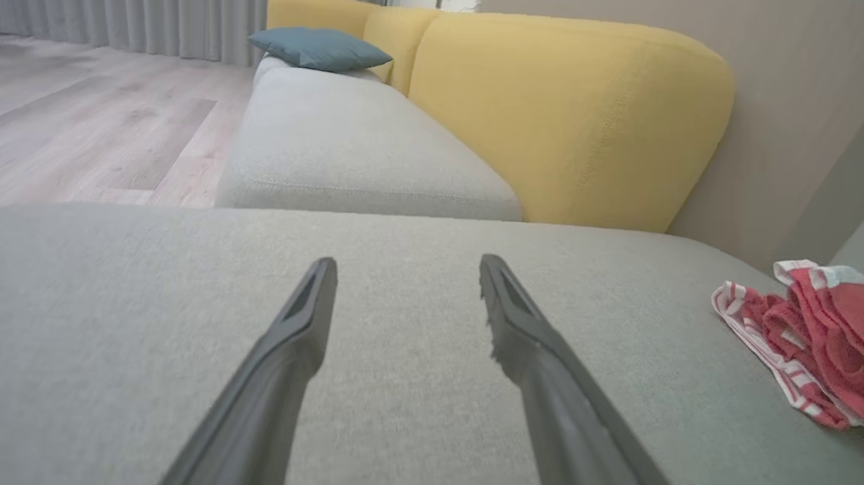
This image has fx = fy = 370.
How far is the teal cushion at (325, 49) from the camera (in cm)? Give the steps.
Actual size: about 65.4 cm
Edge pixels: (249, 38), (391, 59)
Apparent size = sqrt((391 - 249)^2 + (59 - 38)^2) = 144 px
Distance from the camera = focal length * actual size / apparent size = 370 * 65.4 / 144 = 168.0 cm
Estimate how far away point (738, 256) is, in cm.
68.4
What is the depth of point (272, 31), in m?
1.65
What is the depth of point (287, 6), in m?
2.44
